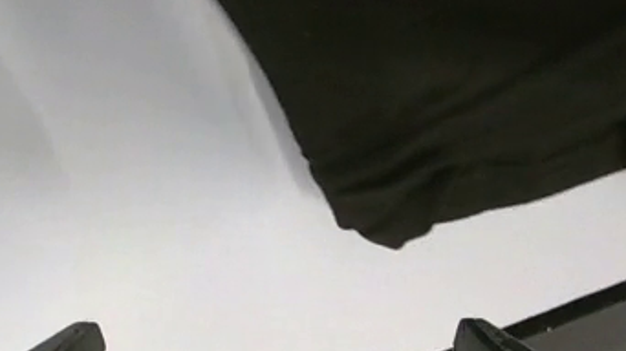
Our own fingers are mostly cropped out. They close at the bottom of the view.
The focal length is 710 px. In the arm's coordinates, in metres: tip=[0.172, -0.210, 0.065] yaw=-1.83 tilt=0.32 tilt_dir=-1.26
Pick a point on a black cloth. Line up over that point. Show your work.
Black cloth: pixel (495, 6)
Spot straight below the gripper: (218, 181)
Error right in the image: about 0.069 m
Error up in the image: about 0.044 m
Image right, in the arm's axes = (cos(yaw), sin(yaw)) = (cos(-1.83), sin(-1.83)) = (-0.256, -0.967)
Image up, in the arm's axes = (-sin(yaw), cos(yaw)) = (0.967, -0.256)
Move = error right * image right + error up * image up = 0.069 * (-0.256, -0.967) + 0.044 * (0.967, -0.256) = (0.025, -0.078) m
Target = tip + move = (0.172, -0.210) + (0.025, -0.078) = (0.197, -0.288) m
Length of the move = sqrt(0.025^2 + (-0.078)^2) = 0.082 m
Lined up before moving (within 0.02 m)? 0.082 >= 0.02, so no
